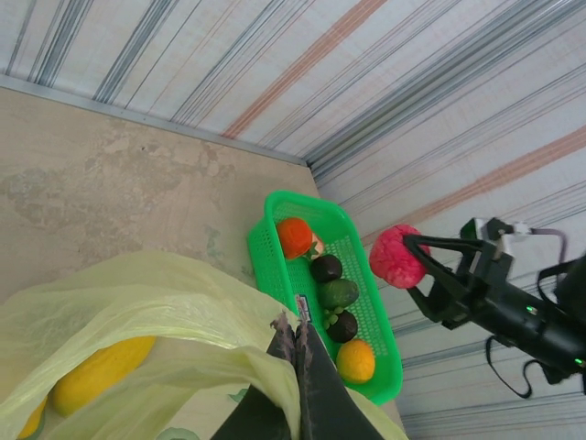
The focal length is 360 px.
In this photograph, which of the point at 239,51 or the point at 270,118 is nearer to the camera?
the point at 239,51

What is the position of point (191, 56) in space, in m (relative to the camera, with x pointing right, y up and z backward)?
(-0.153, 0.252, -0.555)

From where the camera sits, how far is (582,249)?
0.63 metres

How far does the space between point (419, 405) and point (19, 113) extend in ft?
2.97

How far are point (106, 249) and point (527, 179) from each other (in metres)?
0.74

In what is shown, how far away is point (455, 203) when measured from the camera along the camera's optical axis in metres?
0.77

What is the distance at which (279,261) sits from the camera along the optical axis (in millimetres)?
541

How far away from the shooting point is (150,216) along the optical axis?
0.53 metres

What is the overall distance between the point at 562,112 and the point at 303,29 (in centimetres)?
50.4

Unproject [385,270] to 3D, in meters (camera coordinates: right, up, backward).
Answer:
(0.106, -0.058, -0.392)

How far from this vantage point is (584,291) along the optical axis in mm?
342

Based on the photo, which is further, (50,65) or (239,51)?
(239,51)

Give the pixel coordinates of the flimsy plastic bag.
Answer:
(136, 283)

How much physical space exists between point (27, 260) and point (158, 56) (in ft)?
1.11

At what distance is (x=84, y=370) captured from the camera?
309 millimetres

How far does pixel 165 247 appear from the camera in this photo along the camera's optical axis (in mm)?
518

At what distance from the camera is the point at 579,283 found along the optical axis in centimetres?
34.6

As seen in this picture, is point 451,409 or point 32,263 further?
point 451,409
